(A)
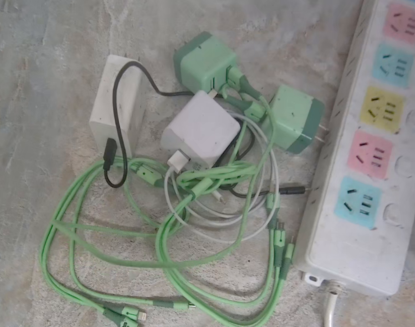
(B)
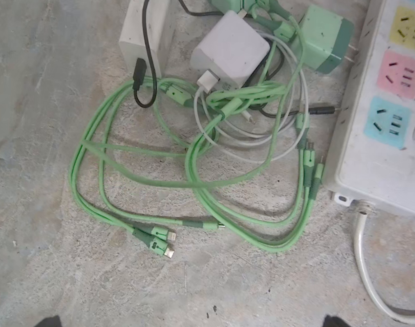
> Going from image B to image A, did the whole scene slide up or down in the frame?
down
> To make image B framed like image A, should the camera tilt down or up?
up
